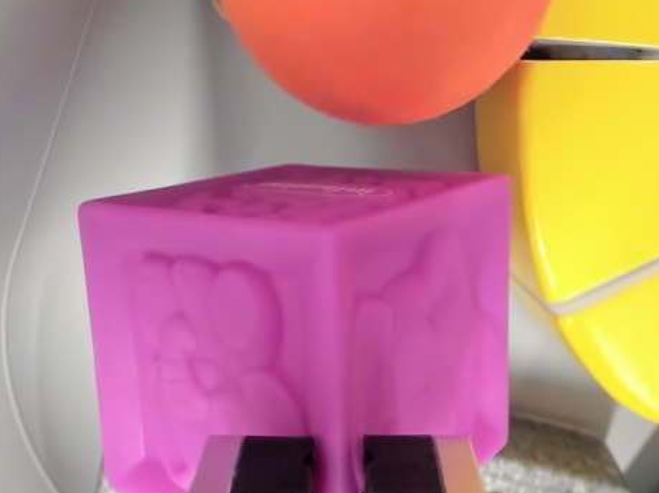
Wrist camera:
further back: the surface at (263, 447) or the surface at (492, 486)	The surface at (492, 486)
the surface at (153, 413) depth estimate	120 mm
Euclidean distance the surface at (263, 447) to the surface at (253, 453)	2 mm
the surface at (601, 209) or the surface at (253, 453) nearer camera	The surface at (253, 453)
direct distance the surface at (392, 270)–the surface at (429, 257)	9 mm
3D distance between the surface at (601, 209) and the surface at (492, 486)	71 mm
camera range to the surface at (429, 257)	113 mm
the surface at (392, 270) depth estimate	106 mm
